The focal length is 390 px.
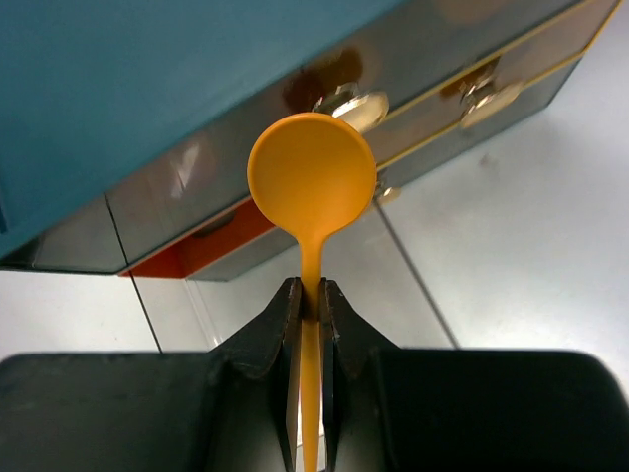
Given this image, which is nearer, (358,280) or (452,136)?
(452,136)

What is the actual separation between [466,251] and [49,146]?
30.3cm

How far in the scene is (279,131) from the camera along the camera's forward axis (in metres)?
0.115

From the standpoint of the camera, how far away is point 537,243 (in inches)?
12.75

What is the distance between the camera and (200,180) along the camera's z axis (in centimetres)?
18.0

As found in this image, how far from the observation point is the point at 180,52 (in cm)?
15.5

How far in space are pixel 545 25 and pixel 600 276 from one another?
0.209 metres

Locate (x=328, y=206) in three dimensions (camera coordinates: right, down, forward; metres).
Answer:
(0.005, -0.009, 0.125)

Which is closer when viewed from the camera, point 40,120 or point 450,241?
point 40,120

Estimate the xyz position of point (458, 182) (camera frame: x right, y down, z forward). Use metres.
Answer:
(0.127, -0.047, 0.347)

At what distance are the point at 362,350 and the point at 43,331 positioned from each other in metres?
0.489

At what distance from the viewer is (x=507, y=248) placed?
1.081 feet

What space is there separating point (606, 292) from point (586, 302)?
1.6cm

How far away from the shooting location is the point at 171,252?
293mm

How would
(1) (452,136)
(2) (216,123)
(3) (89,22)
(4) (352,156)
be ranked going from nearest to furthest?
(4) (352,156)
(2) (216,123)
(3) (89,22)
(1) (452,136)

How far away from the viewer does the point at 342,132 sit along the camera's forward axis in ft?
0.387

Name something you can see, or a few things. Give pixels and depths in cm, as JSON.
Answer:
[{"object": "orange spoon", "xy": [311, 175], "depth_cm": 12.2}, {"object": "spoon carry small gold knobs", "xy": [353, 105], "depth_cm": 16.7}]

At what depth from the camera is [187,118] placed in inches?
5.84
